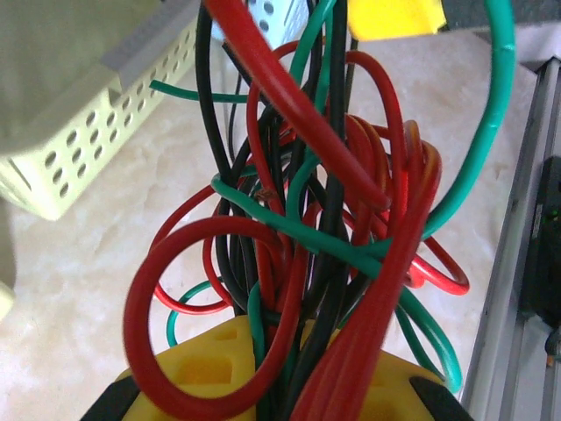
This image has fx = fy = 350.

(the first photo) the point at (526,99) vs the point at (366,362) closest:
point at (366,362)
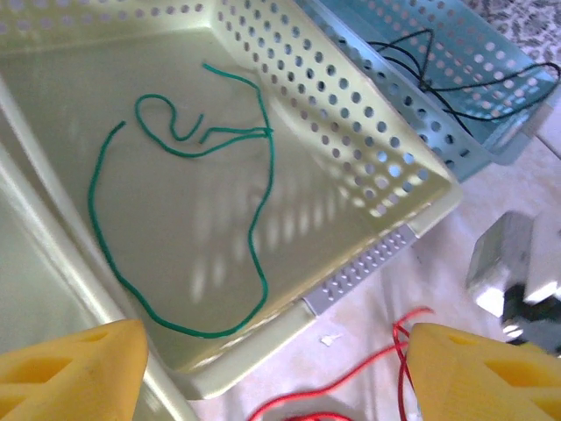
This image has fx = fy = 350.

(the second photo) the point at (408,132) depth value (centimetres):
23.3
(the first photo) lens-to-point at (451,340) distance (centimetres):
23.7
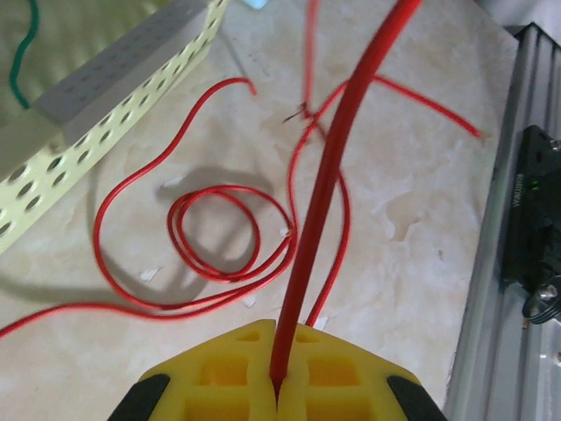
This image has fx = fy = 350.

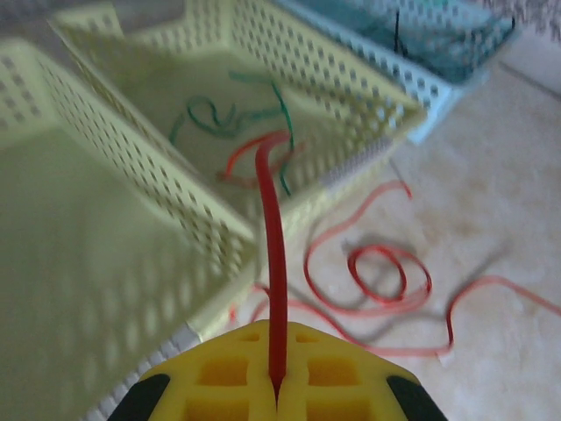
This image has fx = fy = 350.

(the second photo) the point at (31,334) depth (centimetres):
17.6
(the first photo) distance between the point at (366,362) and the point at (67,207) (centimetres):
20.4
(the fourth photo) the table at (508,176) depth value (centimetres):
38.8
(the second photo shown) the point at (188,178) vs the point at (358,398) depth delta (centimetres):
3.5
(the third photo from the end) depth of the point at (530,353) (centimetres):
7.2
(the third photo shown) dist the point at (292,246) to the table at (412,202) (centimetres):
11.3
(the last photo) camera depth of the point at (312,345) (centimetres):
7.6
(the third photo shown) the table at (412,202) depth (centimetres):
26.3
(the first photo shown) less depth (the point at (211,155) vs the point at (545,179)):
point at (211,155)
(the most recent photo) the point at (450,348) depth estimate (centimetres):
26.4
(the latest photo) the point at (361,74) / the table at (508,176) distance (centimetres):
21.2
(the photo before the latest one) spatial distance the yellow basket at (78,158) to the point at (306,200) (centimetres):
13.1
